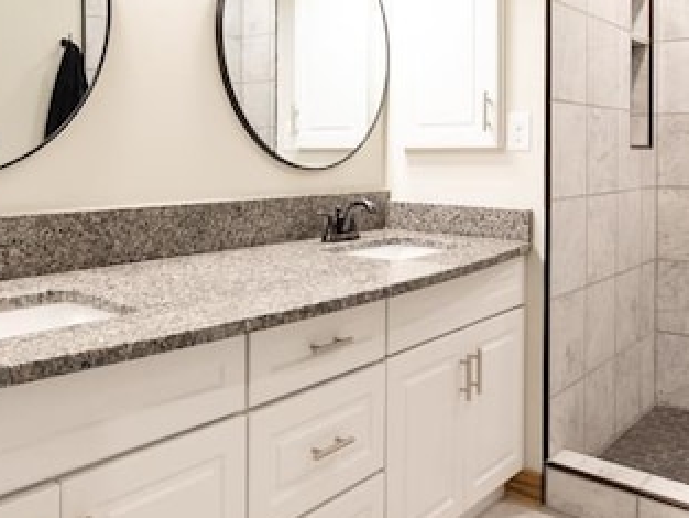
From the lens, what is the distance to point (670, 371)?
328cm

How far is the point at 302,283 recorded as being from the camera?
163cm

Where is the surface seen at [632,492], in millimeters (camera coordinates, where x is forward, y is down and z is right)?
(2266, 694, 858)

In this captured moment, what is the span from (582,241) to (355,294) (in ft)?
4.39

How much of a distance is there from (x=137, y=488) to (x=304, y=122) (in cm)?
149

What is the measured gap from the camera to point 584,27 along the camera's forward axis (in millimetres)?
2521

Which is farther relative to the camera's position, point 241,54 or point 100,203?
point 241,54

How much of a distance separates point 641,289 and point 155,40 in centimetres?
229

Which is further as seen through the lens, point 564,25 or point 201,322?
point 564,25

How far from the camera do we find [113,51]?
5.77 feet

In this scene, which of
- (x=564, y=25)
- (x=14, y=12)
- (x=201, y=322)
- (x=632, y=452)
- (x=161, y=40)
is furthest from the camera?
(x=632, y=452)

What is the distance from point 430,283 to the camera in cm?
177

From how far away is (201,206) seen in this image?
200cm

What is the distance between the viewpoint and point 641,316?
3136mm

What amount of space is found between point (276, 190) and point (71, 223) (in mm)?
774

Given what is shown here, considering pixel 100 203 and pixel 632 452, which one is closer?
pixel 100 203

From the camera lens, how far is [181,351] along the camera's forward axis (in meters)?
1.20

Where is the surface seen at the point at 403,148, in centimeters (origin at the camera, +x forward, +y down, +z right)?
(267, -42, 22)

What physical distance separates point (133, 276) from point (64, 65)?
0.55 metres

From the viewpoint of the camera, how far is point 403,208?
268cm

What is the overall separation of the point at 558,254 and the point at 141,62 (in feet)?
4.82

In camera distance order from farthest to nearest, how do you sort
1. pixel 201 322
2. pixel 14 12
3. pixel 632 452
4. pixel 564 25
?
pixel 632 452 > pixel 564 25 > pixel 14 12 > pixel 201 322

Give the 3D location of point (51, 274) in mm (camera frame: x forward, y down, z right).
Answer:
(1634, 36, -702)
